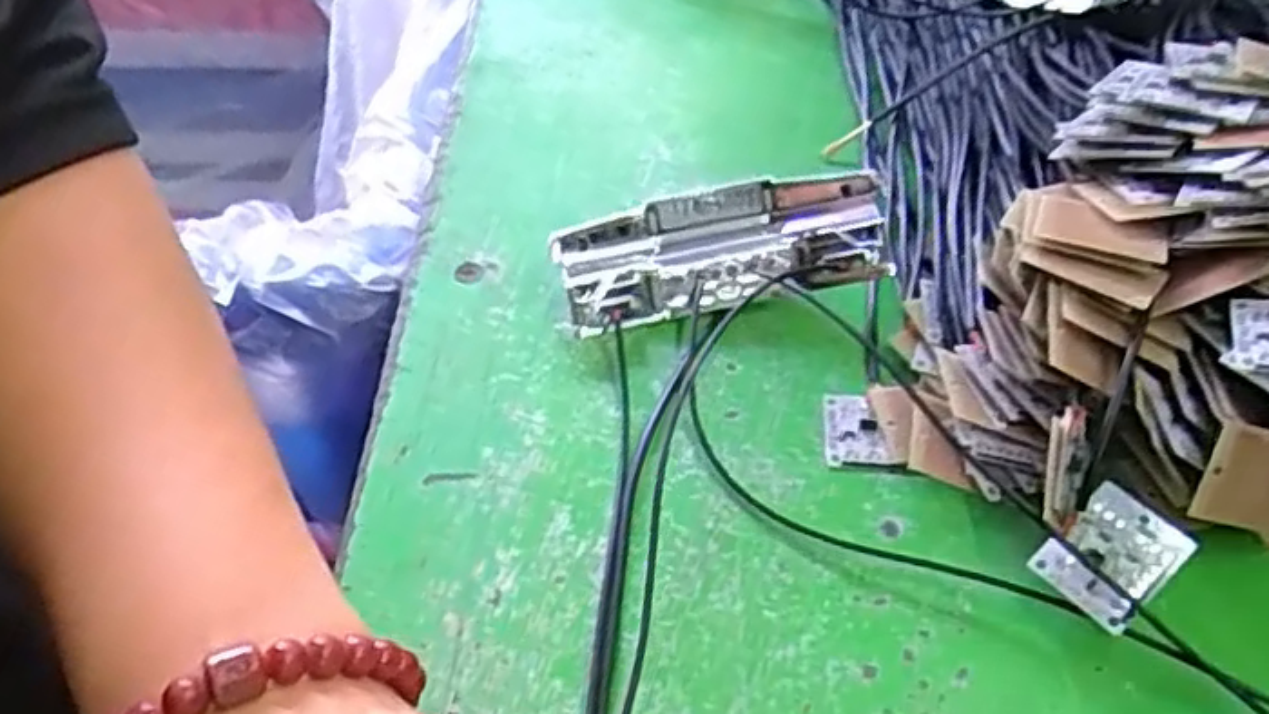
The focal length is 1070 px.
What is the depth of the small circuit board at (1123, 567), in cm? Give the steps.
Edge pixels: (1152, 509), (1068, 601)
True size ~ 3.0 cm
Apparent size = sqrt((1152 - 1068)**2 + (601 - 509)**2) = 125 px
Depth = focal length * true size / apparent size = 1070 * 3.0 / 125 = 25.7 cm
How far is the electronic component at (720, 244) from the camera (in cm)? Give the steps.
Edge pixels: (561, 281), (883, 214)
True size ~ 10.1 cm
Apparent size = sqrt((883 - 561)**2 + (281 - 214)**2) = 329 px
Depth = focal length * true size / apparent size = 1070 * 10.1 / 329 = 32.8 cm
